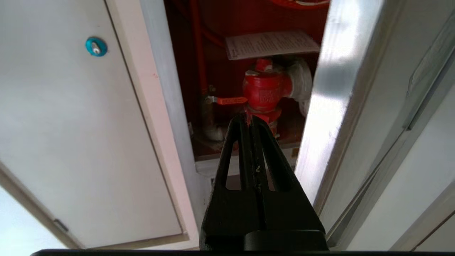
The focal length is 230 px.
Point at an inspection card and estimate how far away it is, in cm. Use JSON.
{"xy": [272, 44], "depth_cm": 52.4}
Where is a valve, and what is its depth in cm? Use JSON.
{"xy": [263, 91], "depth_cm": 57.2}
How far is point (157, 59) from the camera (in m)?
0.427
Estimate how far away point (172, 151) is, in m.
0.840
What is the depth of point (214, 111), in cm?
69.0
